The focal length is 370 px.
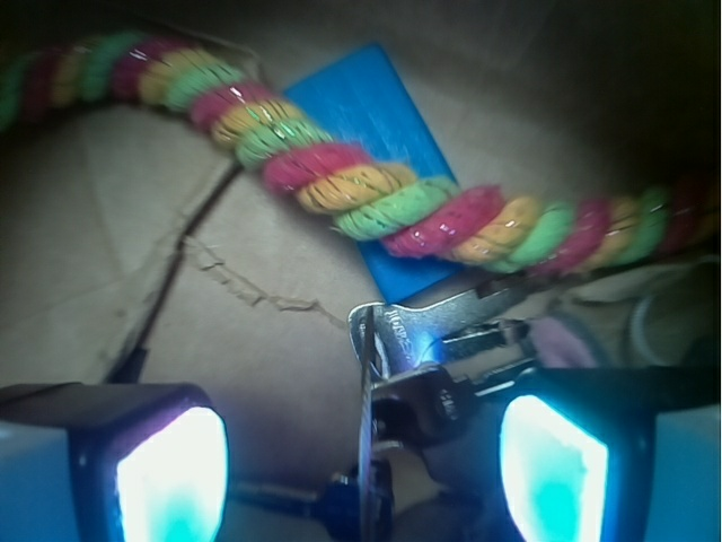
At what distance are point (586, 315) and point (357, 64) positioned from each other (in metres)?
0.089

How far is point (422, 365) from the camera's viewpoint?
10.0 centimetres

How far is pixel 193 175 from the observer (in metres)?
0.105

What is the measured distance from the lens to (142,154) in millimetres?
106

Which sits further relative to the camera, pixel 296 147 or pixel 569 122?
pixel 569 122

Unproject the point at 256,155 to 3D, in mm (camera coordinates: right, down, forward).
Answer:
(-19, -26, 81)

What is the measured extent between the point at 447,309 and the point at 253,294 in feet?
0.177

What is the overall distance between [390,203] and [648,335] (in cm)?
8.3

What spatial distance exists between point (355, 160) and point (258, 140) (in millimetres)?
22

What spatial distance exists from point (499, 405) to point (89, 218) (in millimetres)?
127

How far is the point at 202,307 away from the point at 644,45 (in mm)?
132

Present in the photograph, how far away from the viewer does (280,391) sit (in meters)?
0.103

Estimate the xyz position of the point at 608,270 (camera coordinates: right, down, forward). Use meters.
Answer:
(0.066, -0.001, 0.089)

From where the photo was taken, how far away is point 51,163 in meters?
0.105

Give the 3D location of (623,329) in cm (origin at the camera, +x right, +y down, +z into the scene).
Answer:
(7.5, 1.4, 9.6)

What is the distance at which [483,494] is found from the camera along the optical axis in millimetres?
97

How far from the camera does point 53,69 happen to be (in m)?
0.094

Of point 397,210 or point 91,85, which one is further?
point 91,85

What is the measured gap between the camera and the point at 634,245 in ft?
0.269

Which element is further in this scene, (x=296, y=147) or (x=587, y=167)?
(x=587, y=167)

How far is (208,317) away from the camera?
0.340 ft
